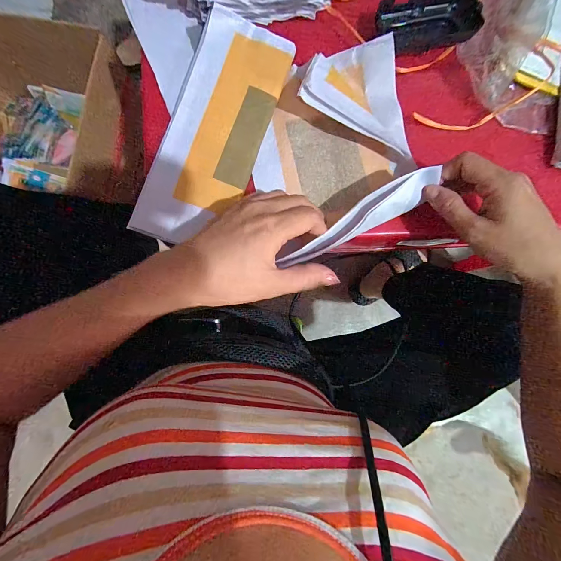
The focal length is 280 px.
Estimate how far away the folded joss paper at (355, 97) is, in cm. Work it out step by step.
Opposite edges: (390, 34), (390, 147)
Real size ≈ 11.7 cm
Apparent size = 147 - 34 = 113 px
Distance from the camera = focal length · real size / apparent size = 280 · 11.7 / 113 = 29.0 cm
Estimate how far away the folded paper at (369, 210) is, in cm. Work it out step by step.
Opposite edges: (276, 260), (441, 177)
Real size ≈ 17.0 cm
Apparent size = √((441 - 276)² + (260 - 177)²) = 185 px
Distance from the camera = focal length · real size / apparent size = 280 · 17.0 / 185 = 25.7 cm
